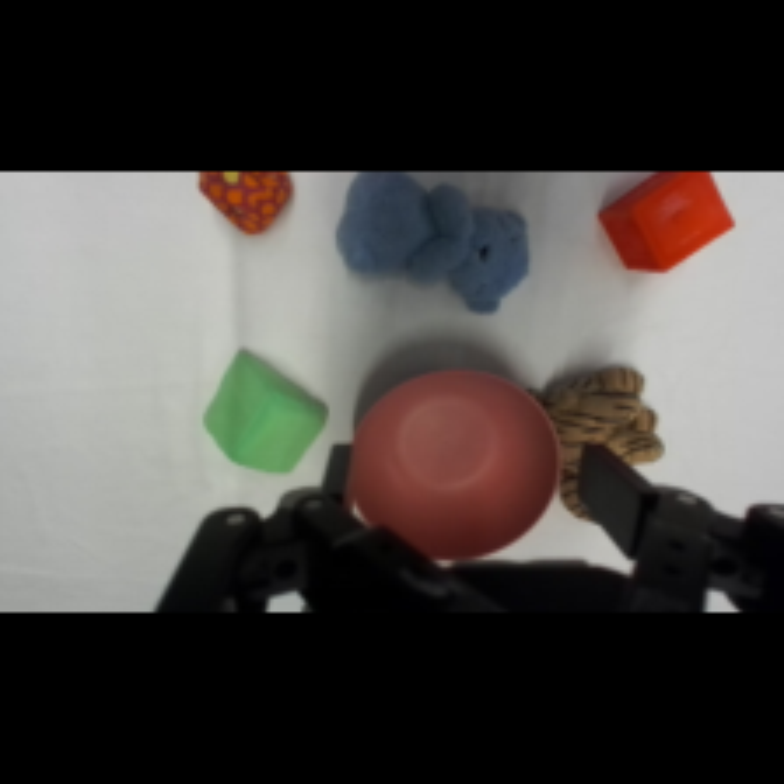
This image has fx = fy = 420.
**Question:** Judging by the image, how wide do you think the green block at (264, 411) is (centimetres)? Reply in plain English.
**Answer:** The green block at (264, 411) has a width of 9.8 centimetres.

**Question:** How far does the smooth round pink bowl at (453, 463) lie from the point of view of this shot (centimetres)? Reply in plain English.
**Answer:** The camera is separated from the smooth round pink bowl at (453, 463) by 41.0 centimetres.

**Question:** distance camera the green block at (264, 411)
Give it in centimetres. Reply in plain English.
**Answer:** The z-distance from the camera to the green block at (264, 411) is 35.2 centimetres.

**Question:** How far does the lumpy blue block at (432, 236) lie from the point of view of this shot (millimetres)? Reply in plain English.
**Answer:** The z-distance from the camera to the lumpy blue block at (432, 236) is 305 millimetres.

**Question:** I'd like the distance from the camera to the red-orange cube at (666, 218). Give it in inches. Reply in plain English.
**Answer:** Relative to the camera, the red-orange cube at (666, 218) sits at a depth of 12.0 inches.

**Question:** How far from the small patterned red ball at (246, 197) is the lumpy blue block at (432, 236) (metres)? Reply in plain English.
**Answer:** Between the lumpy blue block at (432, 236) and the small patterned red ball at (246, 197), the distance is 0.134 metres.

